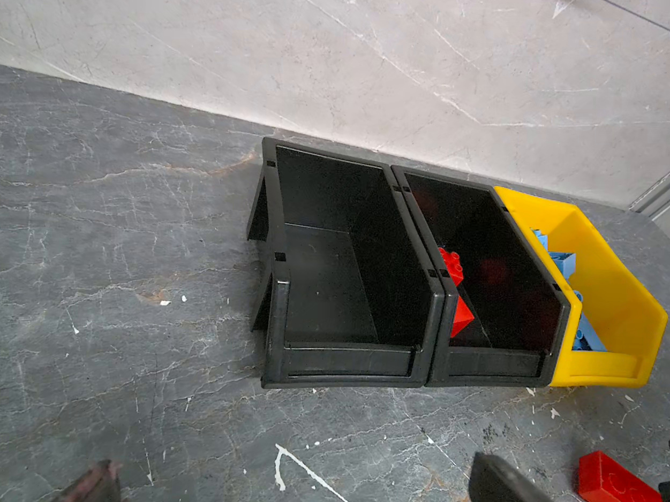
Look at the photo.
[request] If the gripper moved sideways into the small red studded plastic brick at pixel (x=616, y=492), which side of the gripper, left or right, would lead into the contact, as the camera sees it?
[reply] Right
[request] If you faced the camera, which of your ears, right or left, would be farther from the yellow bin at pixel (x=627, y=316)?
[reply] Right
[request] If the yellow bin at pixel (x=627, y=316) were pushed to the left in the image, would it end up nearer the photo's centre?
[reply] Yes
